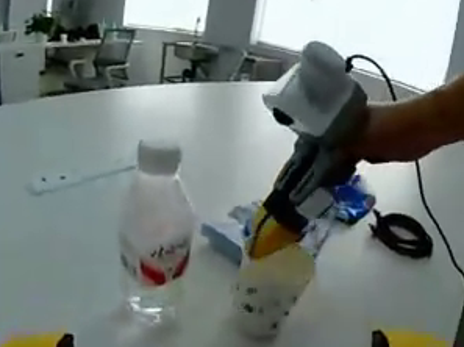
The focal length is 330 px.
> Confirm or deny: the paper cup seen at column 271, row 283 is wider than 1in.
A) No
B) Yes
B)
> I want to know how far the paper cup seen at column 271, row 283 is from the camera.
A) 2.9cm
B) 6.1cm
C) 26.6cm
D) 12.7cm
C)
